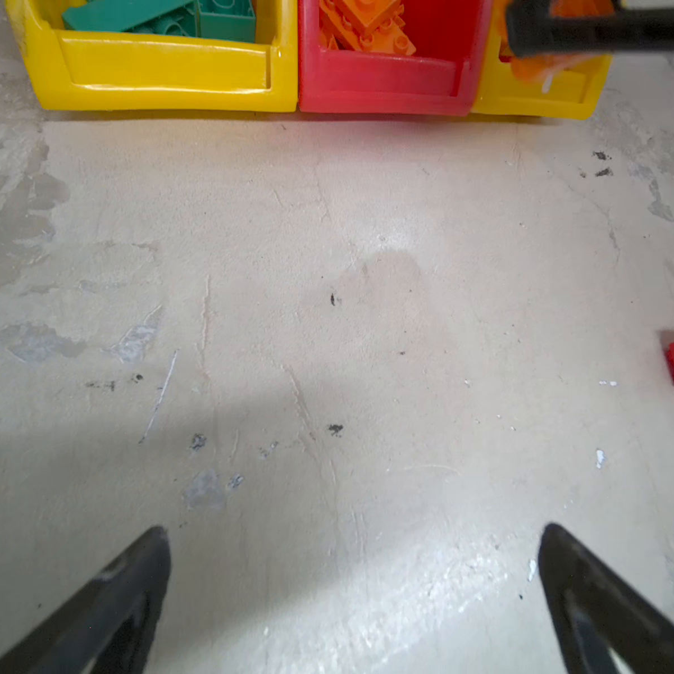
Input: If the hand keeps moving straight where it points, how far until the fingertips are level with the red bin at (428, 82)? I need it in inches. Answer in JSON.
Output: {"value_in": 8.3}
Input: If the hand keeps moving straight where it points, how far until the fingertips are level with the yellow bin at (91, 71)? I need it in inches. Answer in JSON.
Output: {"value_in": 5.5}
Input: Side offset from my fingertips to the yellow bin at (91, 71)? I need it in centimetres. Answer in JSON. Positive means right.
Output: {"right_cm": -11.5}
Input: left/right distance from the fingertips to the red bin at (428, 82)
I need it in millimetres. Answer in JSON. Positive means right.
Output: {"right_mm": 51}
